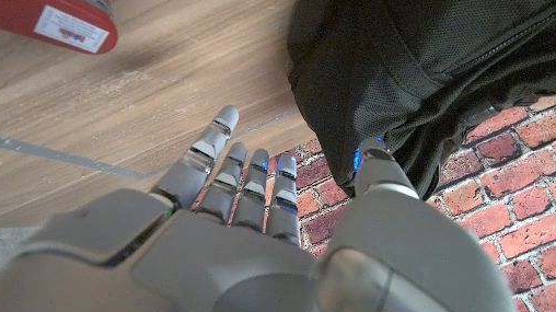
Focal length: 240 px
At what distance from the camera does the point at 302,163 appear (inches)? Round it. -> About 27 in.
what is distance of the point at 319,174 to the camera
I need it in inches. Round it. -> Around 27 in.
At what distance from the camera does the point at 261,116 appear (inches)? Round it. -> Maybe 16 in.
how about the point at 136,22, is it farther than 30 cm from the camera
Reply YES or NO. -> NO
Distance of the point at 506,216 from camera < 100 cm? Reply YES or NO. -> YES
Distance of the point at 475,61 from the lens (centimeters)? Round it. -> Around 16 cm.
